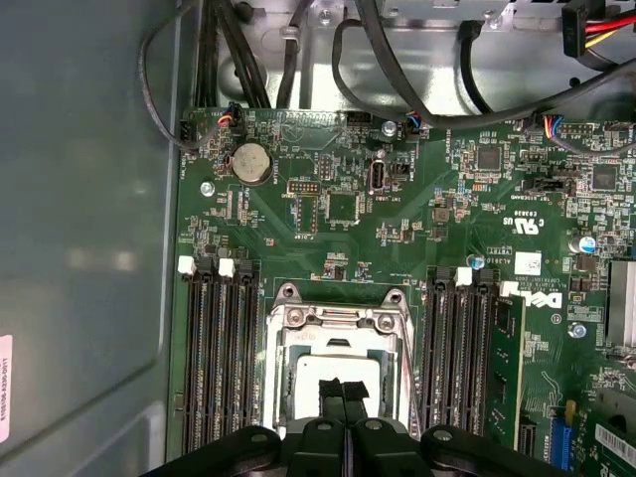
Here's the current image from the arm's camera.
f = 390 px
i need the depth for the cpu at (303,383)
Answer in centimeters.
19.7cm
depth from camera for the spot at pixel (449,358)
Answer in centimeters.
19.9cm
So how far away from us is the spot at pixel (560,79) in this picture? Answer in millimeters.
211mm
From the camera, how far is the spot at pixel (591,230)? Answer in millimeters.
197mm
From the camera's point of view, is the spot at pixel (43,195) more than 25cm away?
No
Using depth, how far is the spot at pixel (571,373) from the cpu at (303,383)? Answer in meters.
0.137m
